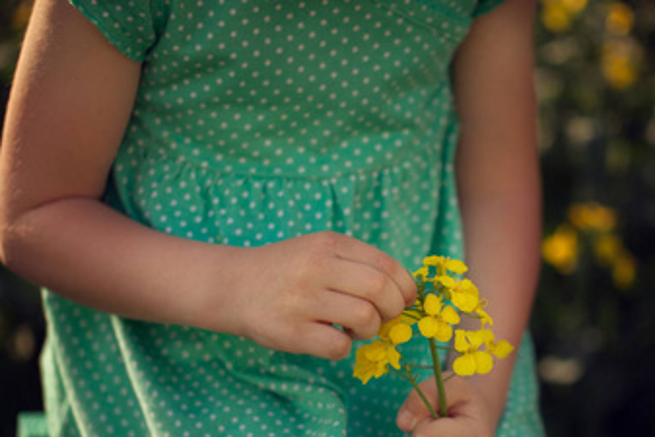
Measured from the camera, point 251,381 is 792mm away.
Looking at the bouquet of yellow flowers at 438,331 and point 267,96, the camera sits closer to the bouquet of yellow flowers at 438,331.
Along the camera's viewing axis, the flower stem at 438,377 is 686mm out.
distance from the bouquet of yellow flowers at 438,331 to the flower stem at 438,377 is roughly 39mm
